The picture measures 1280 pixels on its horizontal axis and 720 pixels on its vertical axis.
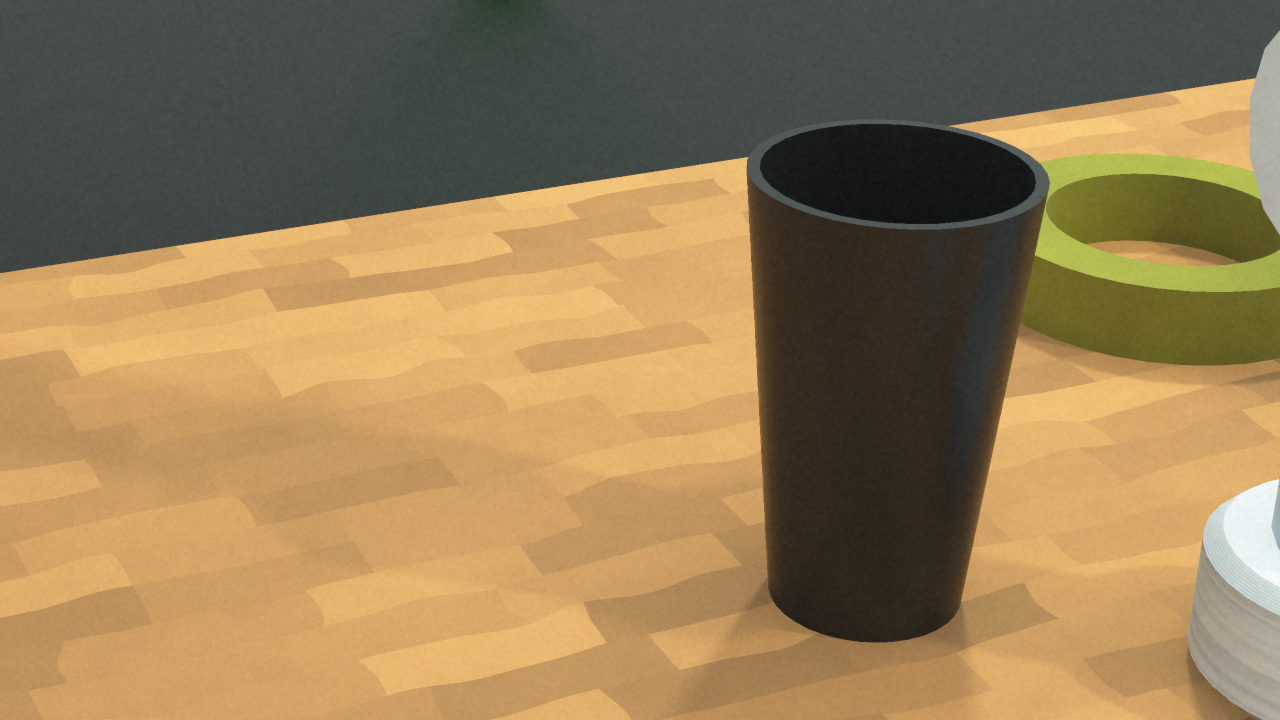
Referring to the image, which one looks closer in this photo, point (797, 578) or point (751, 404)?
point (797, 578)

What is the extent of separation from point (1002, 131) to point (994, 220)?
0.38 metres

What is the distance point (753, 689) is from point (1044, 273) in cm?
21.7

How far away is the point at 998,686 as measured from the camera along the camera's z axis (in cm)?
50.7

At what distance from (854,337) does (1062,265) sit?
0.662 ft

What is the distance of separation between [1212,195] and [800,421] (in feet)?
0.93

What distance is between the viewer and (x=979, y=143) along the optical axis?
51.6 centimetres

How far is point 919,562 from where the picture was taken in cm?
51.2

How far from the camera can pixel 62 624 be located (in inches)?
20.54

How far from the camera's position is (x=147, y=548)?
0.55m

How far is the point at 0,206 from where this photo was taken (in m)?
2.65

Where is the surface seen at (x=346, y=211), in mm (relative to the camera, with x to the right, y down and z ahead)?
(-351, -177, 2655)

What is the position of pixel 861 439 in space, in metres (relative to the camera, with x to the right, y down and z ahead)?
(0.049, 0.018, 0.494)

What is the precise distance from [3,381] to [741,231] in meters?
0.25

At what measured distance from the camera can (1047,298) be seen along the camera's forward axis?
672 millimetres

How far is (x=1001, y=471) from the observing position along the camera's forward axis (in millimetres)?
599

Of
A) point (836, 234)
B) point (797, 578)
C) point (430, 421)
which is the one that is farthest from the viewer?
point (430, 421)

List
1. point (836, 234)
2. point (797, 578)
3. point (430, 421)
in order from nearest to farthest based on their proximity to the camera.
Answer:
point (836, 234)
point (797, 578)
point (430, 421)

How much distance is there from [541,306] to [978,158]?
0.20 meters

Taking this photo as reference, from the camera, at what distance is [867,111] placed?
301.5 cm

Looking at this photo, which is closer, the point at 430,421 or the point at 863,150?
the point at 863,150

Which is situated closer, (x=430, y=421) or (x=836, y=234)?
(x=836, y=234)

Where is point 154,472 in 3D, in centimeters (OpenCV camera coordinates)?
(-12.8, 3.0, 58.8)
